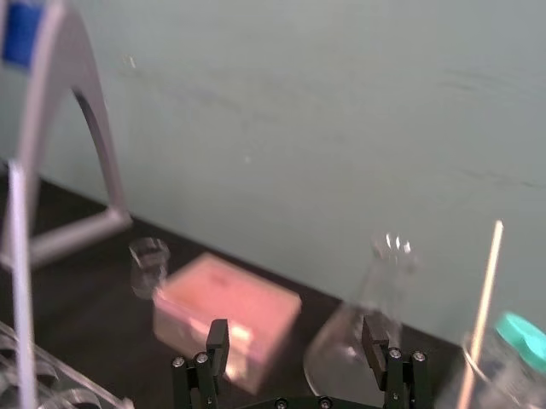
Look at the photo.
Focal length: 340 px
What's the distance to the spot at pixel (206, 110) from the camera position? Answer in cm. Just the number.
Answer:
71.7
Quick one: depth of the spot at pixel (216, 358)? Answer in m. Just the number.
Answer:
0.152
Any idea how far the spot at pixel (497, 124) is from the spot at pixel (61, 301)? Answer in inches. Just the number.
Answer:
25.4
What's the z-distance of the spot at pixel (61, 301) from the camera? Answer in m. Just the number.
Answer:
0.344
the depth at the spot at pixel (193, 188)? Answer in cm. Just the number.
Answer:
79.7
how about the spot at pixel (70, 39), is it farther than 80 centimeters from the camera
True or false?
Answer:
False.
